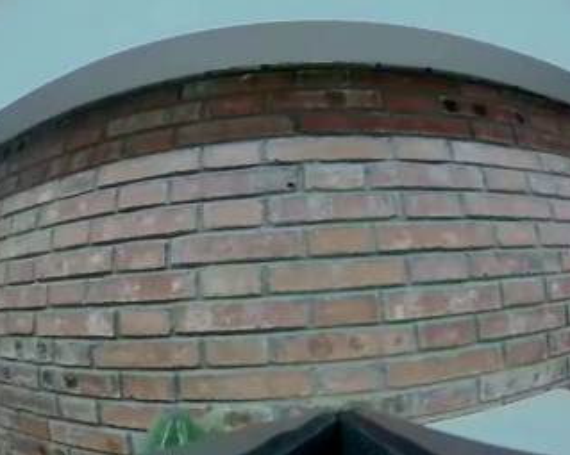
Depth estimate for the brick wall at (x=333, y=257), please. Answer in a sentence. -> Seen from the camera, the brick wall at (x=333, y=257) lies at a depth of 43.8 centimetres.
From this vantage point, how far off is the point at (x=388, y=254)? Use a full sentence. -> The camera's distance to the point at (x=388, y=254) comes out to 43.1 centimetres.
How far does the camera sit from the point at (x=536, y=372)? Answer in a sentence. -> From where the picture was taken, the point at (x=536, y=372) is about 32.9 centimetres away.
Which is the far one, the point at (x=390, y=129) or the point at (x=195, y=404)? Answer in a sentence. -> Between the point at (x=390, y=129) and the point at (x=195, y=404), the one lying at greater depth is the point at (x=390, y=129).
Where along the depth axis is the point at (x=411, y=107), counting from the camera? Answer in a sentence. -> As far as I can tell, the point at (x=411, y=107) is 50.3 centimetres from the camera.
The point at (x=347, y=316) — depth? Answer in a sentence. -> Along the camera's viewing axis, the point at (x=347, y=316) is 40.6 centimetres out.
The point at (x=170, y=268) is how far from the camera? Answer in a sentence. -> In camera coordinates, the point at (x=170, y=268) has a depth of 46.4 centimetres.
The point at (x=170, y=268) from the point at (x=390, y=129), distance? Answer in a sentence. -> The vector from the point at (x=170, y=268) to the point at (x=390, y=129) has a length of 47.6 centimetres.
